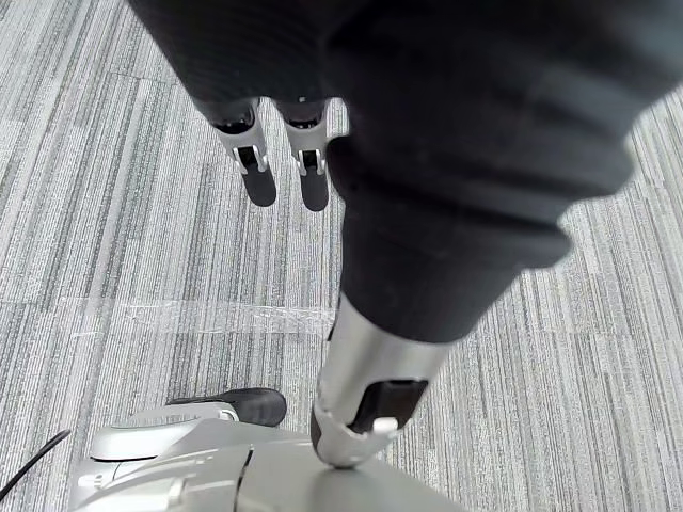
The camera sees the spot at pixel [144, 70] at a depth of 63.3 centimeters.
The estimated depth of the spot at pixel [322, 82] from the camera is 6.0 centimeters.
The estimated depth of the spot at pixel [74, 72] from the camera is 59.7 centimeters.
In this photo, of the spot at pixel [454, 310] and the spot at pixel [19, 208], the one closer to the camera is the spot at pixel [454, 310].
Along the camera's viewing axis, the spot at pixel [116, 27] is 64.0 centimeters out.
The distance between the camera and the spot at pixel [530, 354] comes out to 71.5 centimeters.
